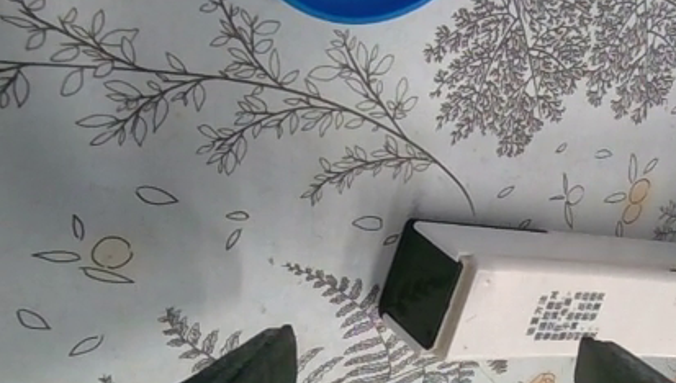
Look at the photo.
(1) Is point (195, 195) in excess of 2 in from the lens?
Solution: yes
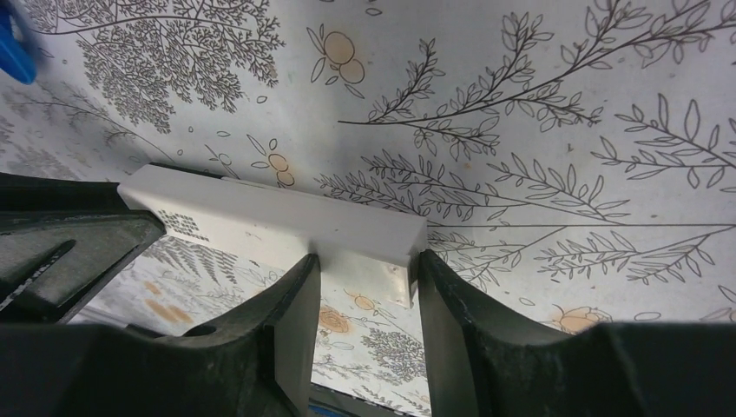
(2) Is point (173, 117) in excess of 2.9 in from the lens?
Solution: yes
